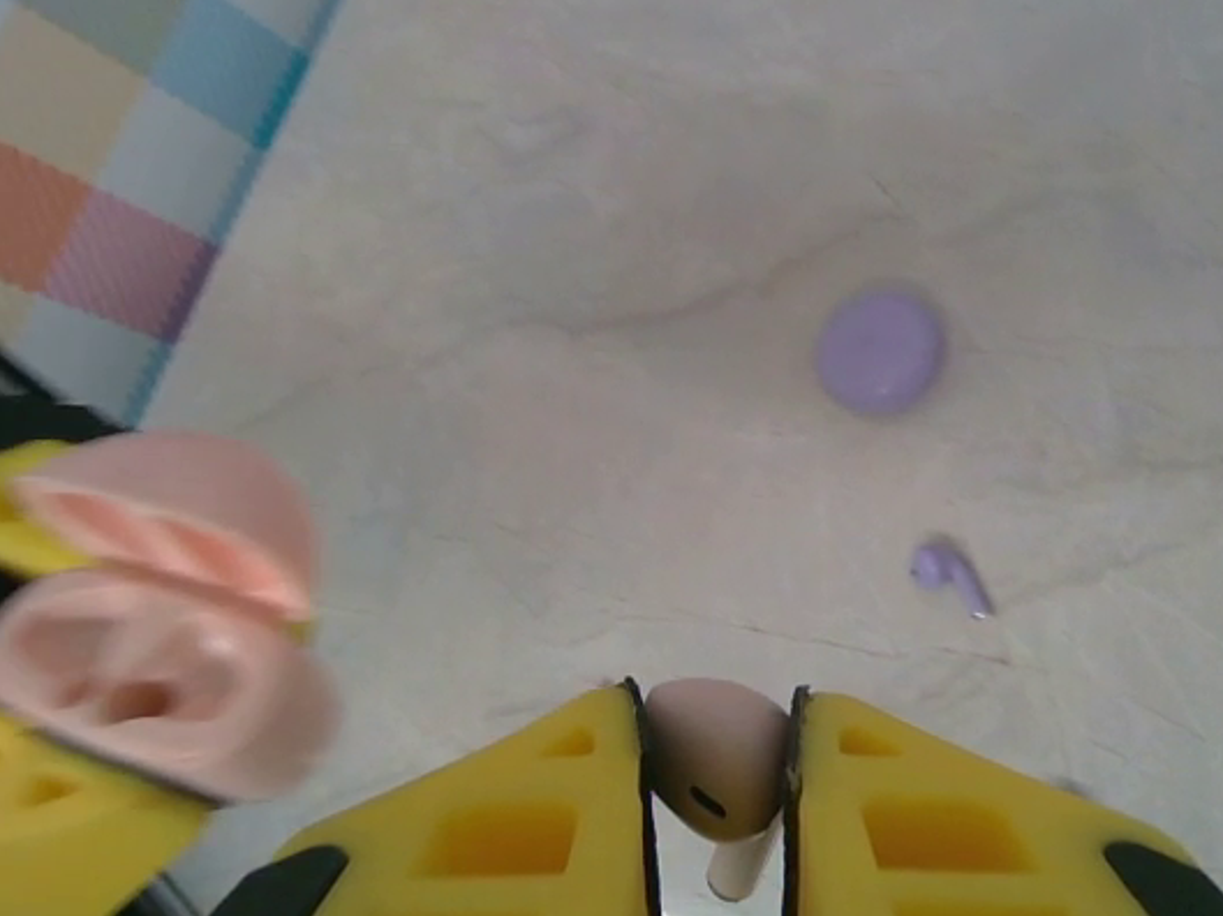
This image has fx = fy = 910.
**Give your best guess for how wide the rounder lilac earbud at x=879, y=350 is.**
Just about 0.050 m.

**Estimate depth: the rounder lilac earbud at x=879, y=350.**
Depth: 0.348 m.

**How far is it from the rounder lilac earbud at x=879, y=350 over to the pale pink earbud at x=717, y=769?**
Best guess: 0.277 m.

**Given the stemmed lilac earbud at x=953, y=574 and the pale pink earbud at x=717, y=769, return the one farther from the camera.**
It's the stemmed lilac earbud.

